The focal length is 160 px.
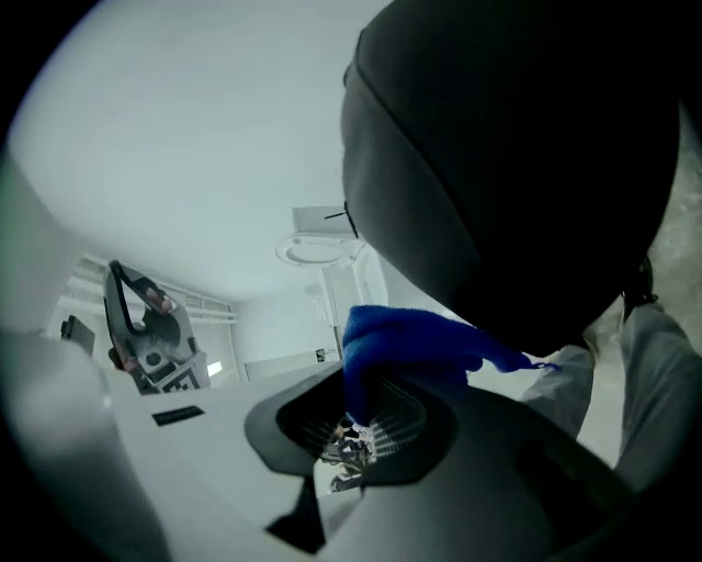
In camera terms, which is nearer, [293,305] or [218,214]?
[218,214]

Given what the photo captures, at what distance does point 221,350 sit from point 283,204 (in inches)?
160.49

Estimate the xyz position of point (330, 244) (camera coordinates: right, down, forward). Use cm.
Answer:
(-9.3, -16.1, 70.3)

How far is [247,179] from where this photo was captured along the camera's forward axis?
72.4cm

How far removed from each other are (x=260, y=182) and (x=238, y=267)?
1.431 metres

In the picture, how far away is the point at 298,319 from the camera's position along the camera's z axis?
4.310 metres

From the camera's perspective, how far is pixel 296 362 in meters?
4.105

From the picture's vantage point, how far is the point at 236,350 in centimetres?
375.8

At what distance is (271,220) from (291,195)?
304 mm

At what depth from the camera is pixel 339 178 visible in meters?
0.892

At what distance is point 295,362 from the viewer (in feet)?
13.449

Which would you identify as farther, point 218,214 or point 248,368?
point 248,368

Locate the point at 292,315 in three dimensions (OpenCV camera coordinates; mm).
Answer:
(-1615, 924, 4280)

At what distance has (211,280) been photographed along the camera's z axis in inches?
78.64

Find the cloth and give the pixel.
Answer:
(400, 340)

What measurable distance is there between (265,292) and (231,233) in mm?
2603

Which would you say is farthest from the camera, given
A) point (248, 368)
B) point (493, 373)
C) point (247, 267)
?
point (248, 368)

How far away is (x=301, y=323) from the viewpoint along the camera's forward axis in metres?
4.311
